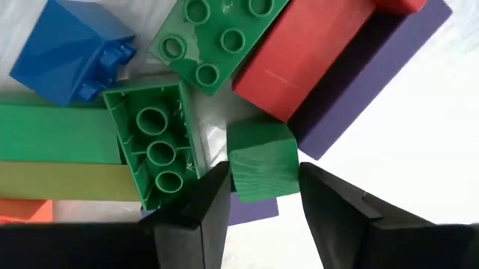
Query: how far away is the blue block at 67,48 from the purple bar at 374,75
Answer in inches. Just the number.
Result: 4.4
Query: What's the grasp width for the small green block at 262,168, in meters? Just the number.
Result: 0.029
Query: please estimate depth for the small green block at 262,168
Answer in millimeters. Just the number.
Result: 104
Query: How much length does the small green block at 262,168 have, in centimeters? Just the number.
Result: 4.1
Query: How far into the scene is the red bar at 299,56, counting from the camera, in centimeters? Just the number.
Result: 9.9
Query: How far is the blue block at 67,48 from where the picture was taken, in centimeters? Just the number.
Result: 7.9
